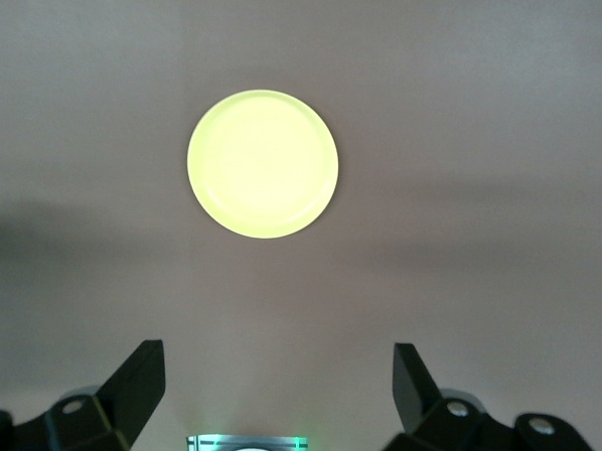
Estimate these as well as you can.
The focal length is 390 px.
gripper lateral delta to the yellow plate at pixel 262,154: left: 44 millimetres
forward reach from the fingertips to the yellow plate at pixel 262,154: 341 millimetres
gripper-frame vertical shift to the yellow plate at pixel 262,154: up: 92 millimetres
